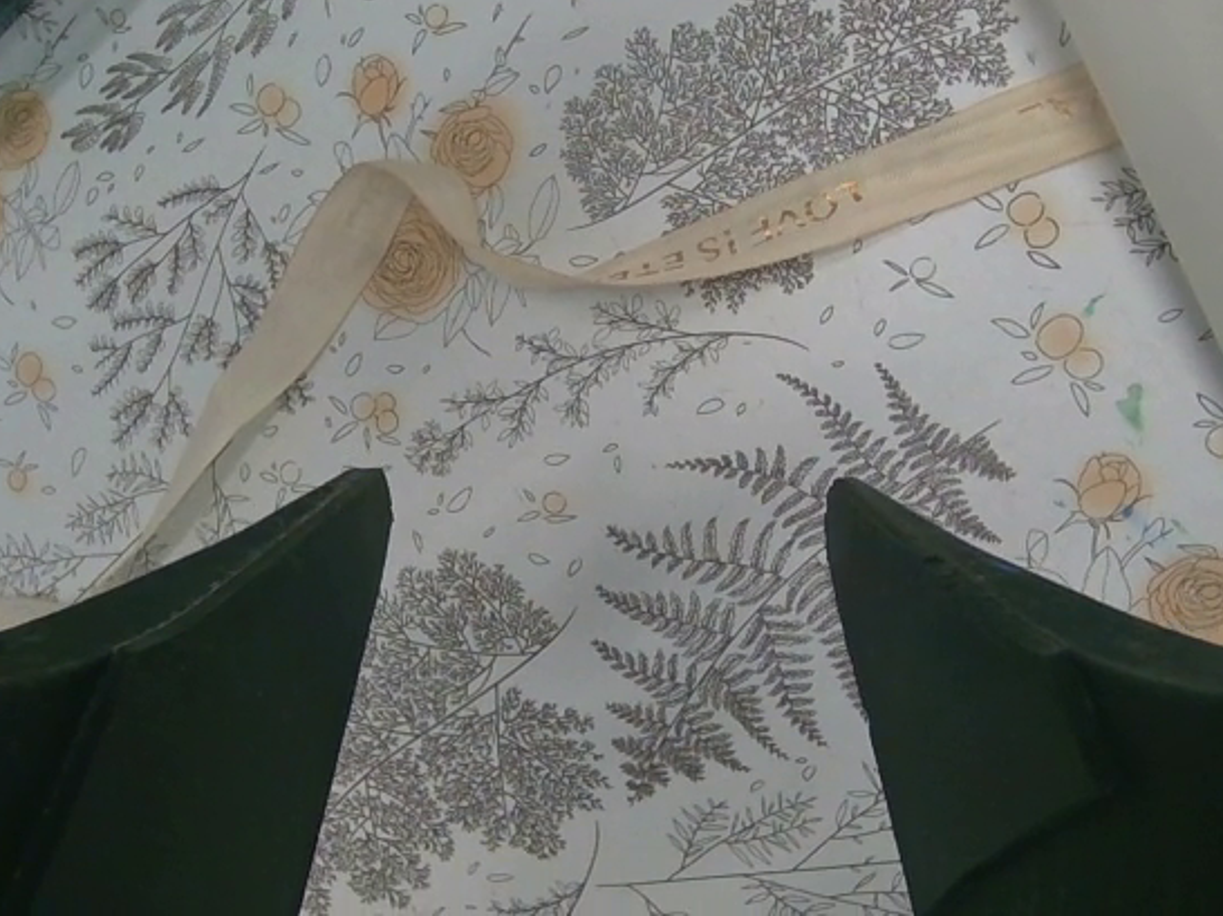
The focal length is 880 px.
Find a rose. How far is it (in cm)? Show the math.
Pixel: (473, 144)
Endpoints: (444, 121), (507, 169)
Size in pixels = √((507 − 444)² + (169 − 121)²) = 79 px
Physical size ≈ 2.6 cm
Distance from the camera = focal length × physical size ÷ size in pixels = 880 × 2.6 ÷ 79 = 29.0 cm
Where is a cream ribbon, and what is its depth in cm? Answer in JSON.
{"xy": [1040, 126], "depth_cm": 24.0}
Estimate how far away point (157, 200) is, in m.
0.30
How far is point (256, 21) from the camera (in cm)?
29.1
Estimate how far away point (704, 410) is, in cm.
26.7
